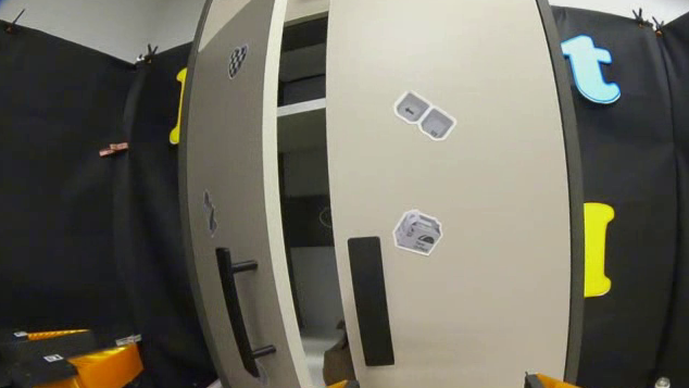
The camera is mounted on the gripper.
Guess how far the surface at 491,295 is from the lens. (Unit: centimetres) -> Depth: 33.2 centimetres.
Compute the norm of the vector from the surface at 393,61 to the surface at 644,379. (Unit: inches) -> Just about 55.2 inches.
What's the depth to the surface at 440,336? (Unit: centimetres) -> I'd estimate 33.8 centimetres.
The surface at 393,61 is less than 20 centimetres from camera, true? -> Nope.
